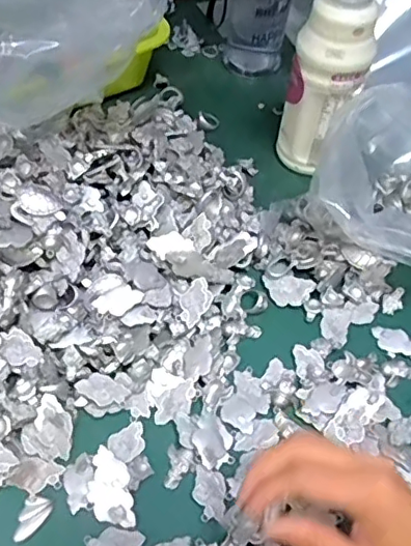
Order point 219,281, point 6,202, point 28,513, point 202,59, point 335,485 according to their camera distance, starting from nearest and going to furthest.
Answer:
point 335,485 → point 28,513 → point 6,202 → point 219,281 → point 202,59

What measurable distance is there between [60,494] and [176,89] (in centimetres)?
42.2

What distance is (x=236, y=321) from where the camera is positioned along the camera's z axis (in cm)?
48.2

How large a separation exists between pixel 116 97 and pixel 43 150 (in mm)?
188

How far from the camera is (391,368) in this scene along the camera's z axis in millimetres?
468

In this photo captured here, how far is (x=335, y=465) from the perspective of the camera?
1.026 feet

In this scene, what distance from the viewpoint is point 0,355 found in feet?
1.38

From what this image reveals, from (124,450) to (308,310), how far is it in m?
0.19

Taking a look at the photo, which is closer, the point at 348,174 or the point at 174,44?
the point at 348,174

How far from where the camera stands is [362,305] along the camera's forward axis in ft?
1.65

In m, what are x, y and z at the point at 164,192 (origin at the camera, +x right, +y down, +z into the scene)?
(-0.034, -0.067, 0.493)

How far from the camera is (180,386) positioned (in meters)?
0.44

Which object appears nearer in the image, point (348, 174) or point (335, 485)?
point (335, 485)

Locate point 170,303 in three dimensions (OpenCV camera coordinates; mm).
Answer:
(-27, 23, 466)

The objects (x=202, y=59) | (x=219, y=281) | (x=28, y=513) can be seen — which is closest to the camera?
(x=28, y=513)

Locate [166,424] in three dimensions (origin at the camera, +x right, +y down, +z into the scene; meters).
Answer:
(-0.028, 0.108, 0.428)

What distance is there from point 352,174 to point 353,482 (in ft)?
0.75

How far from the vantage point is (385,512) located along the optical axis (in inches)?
11.77

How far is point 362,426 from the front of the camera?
1.406 ft

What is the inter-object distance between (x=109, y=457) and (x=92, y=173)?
0.719ft

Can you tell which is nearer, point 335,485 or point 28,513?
point 335,485

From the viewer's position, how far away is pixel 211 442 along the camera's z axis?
0.42 m

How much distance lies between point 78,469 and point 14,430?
0.05m
